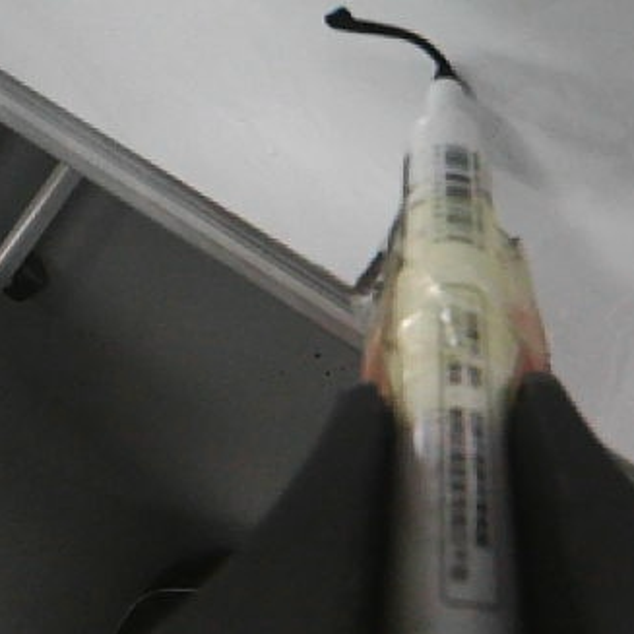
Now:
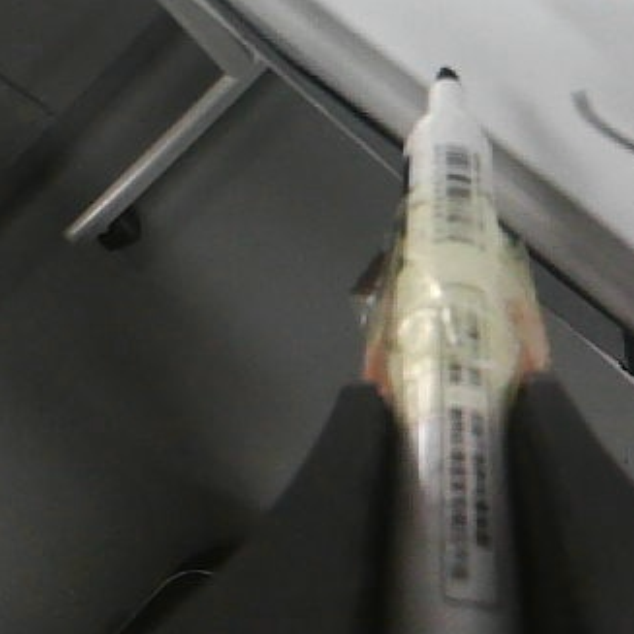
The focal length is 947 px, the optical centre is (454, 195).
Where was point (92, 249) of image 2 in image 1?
[0, 303]
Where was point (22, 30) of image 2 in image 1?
out of view
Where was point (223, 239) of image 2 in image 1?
[131, 269]
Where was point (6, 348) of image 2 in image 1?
out of view
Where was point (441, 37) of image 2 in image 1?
[97, 101]
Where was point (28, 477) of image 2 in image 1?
out of view
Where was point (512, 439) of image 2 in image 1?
on the gripper
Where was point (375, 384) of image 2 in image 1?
on the gripper
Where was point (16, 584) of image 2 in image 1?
out of view
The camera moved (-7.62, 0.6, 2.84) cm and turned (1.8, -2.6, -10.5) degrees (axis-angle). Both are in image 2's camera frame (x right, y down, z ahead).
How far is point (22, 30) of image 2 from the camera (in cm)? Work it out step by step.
Same point in image 1: out of view, so can't triangulate
Depth ≈ 101.8 cm
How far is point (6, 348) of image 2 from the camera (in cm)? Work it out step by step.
Same point in image 1: out of view, so can't triangulate
Depth ≈ 118.9 cm
